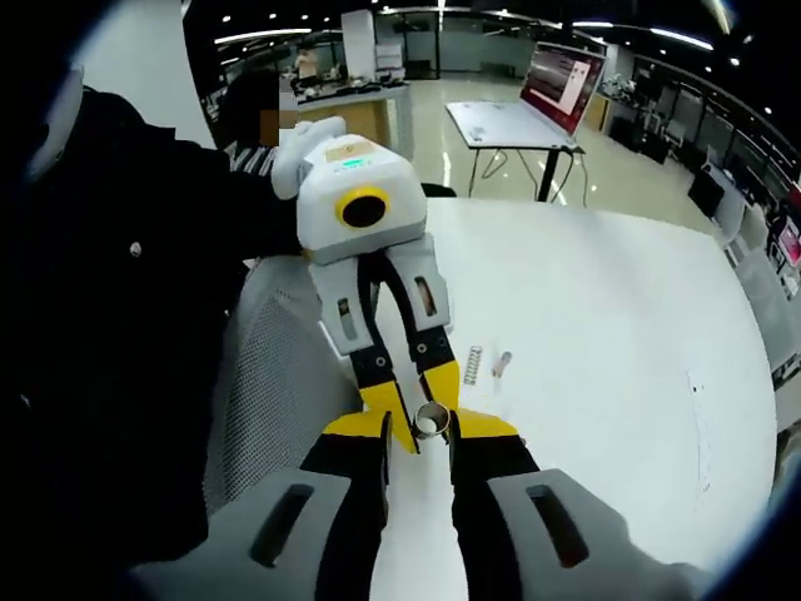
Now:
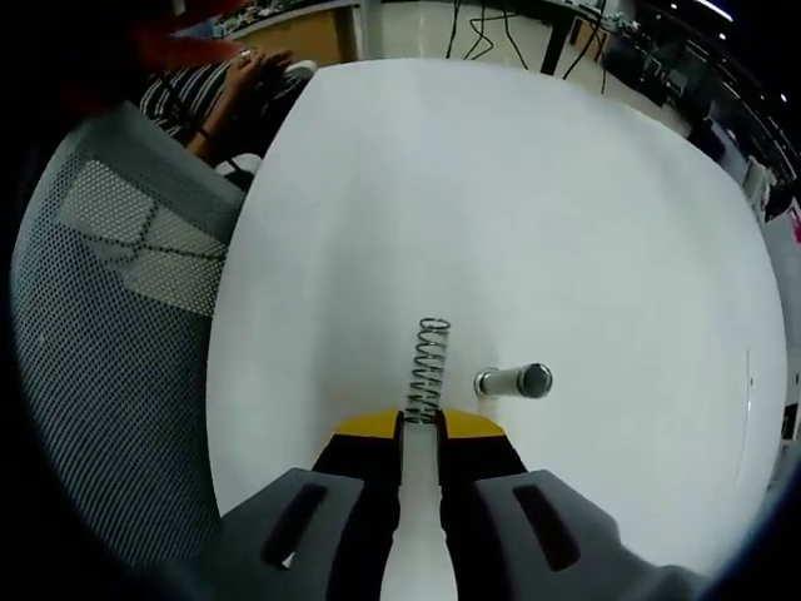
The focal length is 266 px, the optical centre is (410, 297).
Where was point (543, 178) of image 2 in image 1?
[526, 287]
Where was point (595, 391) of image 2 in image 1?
[542, 379]
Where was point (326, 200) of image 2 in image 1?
hidden
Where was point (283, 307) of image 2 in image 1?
hidden
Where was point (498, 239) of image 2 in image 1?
[501, 318]
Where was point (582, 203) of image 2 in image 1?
[544, 298]
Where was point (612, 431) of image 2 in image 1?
[554, 398]
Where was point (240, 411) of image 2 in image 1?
hidden
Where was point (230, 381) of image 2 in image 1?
hidden
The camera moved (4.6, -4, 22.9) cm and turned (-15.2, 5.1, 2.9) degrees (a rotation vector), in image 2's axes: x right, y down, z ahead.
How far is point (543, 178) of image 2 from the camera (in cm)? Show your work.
Same point in image 1: (526, 287)
Lens distortion: too large to triangulate
Estimated depth: about 17.4 cm
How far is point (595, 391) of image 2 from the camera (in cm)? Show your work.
Same point in image 1: (542, 379)
Lens distortion: too large to triangulate
Estimated depth: about 12.1 cm
